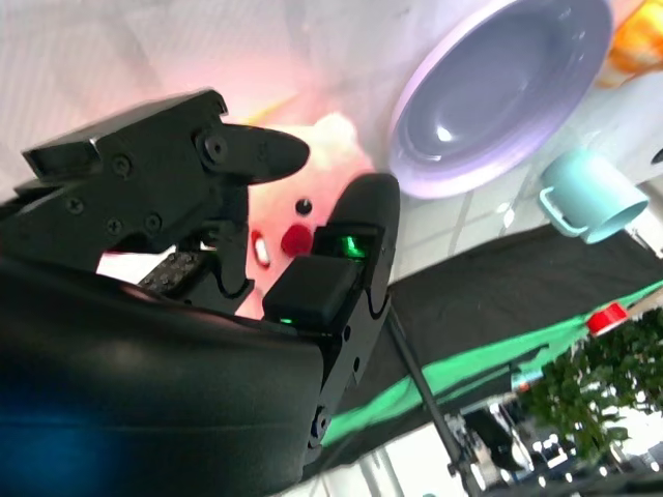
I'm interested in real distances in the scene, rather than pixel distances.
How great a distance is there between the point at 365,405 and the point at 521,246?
0.56 meters

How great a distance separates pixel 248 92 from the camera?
0.25 metres

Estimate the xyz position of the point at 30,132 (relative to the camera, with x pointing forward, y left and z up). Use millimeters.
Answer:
(215, 162, 64)

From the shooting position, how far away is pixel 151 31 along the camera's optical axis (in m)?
0.20

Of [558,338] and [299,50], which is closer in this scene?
[299,50]

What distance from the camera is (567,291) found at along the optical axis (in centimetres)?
95.9

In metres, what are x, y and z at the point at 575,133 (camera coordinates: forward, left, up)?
(0.460, -0.274, 0.135)

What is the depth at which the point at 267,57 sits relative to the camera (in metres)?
0.24

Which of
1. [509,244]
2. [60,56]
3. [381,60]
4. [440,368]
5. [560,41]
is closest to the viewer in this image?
[60,56]

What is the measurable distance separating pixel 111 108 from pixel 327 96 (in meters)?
0.14

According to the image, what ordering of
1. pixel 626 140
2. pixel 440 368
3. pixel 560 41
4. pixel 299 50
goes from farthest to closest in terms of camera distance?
pixel 440 368
pixel 626 140
pixel 560 41
pixel 299 50

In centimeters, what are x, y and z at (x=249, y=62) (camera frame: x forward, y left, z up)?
(23.8, 5.0, 11.1)

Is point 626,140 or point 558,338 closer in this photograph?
point 626,140

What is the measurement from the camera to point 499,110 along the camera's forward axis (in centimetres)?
37.3

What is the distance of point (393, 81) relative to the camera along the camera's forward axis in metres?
0.30

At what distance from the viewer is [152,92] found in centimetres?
22.7

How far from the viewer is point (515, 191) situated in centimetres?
52.5

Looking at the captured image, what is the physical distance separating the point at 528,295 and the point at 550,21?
0.76m

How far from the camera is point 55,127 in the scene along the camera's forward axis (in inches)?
8.62

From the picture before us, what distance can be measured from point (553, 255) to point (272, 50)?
966 millimetres

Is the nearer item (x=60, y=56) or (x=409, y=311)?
(x=60, y=56)

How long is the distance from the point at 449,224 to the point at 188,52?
0.39 m

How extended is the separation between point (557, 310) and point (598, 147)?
52.9cm
